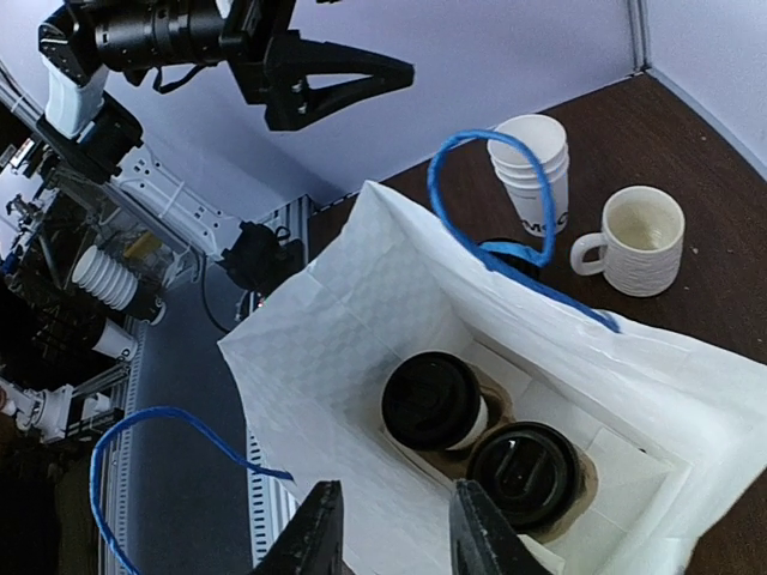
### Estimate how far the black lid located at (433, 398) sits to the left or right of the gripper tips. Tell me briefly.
34mm right, more or less.

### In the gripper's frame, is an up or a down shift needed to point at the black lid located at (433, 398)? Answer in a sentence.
Move down.

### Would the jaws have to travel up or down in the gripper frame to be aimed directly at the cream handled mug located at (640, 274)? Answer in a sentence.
It's down.

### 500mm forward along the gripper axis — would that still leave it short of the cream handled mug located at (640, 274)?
No.

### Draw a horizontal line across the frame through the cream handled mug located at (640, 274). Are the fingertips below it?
Yes.

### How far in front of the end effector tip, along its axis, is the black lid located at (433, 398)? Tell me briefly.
Estimated 202mm.

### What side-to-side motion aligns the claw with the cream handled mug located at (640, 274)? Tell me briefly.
From here, 263mm right.

